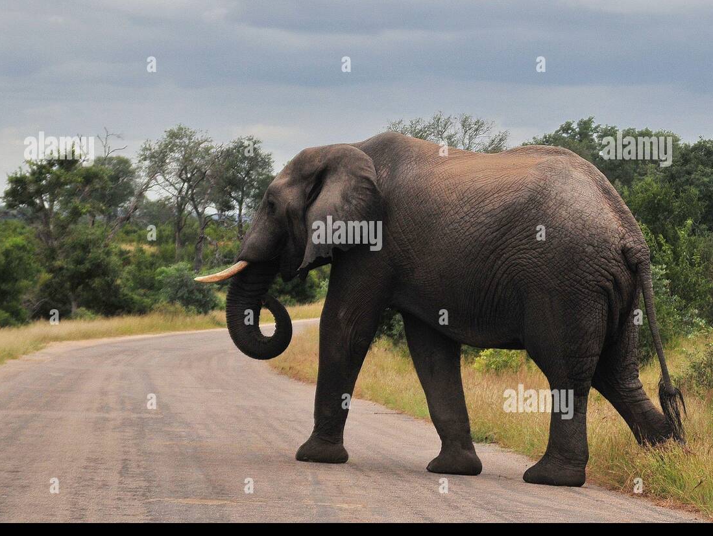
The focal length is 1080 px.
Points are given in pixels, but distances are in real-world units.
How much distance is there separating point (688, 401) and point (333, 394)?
5008 millimetres

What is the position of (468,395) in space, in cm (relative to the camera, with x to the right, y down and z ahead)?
(164, 187, 1582)

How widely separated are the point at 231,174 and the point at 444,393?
58.1 m

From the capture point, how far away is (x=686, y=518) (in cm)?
804

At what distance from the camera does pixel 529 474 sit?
32.0 ft

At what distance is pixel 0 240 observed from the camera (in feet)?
127

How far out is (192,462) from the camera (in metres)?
10.1

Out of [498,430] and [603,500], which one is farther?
[498,430]

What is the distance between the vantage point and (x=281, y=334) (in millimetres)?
11691

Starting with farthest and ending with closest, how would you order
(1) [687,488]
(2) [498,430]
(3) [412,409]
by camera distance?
(3) [412,409] → (2) [498,430] → (1) [687,488]

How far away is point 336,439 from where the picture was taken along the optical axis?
35.6ft

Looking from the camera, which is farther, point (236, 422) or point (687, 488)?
point (236, 422)

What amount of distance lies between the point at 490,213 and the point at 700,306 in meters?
16.9

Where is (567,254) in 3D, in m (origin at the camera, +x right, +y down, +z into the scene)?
(1.81, -0.12, 9.30)

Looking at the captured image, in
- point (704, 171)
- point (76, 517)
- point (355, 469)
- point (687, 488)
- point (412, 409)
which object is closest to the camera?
point (76, 517)

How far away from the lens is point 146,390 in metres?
19.0

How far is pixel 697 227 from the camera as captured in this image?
1475 inches

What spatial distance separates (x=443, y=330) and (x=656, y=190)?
19740mm

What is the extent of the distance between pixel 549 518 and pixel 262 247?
4.87 meters

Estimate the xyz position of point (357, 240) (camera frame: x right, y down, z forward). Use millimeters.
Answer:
(12, -262, 10406)

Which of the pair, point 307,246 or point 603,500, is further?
point 307,246

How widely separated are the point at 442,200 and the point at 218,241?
56900 mm

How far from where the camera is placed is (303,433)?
43.9 feet
